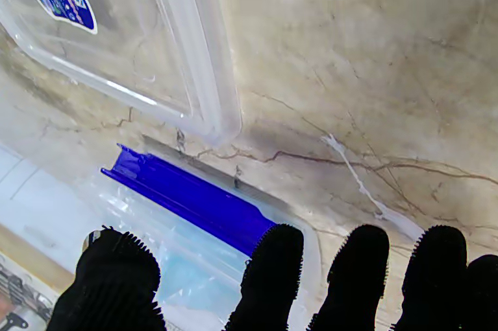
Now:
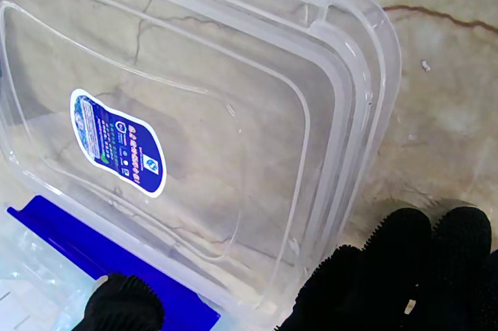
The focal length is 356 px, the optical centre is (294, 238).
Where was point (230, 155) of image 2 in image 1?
[254, 66]
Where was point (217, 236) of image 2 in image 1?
[266, 154]
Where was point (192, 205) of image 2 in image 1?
[238, 129]
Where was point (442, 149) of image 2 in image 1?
out of view
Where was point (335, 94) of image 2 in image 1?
out of view
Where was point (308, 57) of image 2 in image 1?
out of view
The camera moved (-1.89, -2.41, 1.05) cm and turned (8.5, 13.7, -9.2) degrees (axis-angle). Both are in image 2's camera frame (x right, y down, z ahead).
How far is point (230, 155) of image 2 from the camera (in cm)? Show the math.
Same point in image 1: (254, 66)
Lens distortion: small
With the camera's turn undone = (254, 66) rotated by (-8.5, -13.7, 9.2) degrees = (193, 110)
Disparity in y = 110 - 155 = -45 px
Pixels from centre = 110 - 238 = -128 px
Depth = (focal length * move down - pixels from centre * move ahead) / disparity = (356 * (-2.41) - (-128) * 1.05) / (-45) = (-857.96 - (-134.4)) / (-45) = -723.56 / (-45) = 16.1 cm
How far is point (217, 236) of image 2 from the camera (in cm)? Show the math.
Same point in image 1: (266, 154)
Lens distortion: small
With the camera's turn undone = (266, 154) rotated by (-8.5, -13.7, 9.2) degrees = (189, 195)
Disparity in y = 195 - 236 = -41 px
Pixels from centre = 195 - 238 = -43 px
Depth = (focal length * move down - pixels from centre * move ahead) / disparity = (356 * (-2.41) - (-43) * 1.05) / (-41) = (-857.96 - (-45.15)) / (-41) = -812.81 / (-41) = 19.8 cm
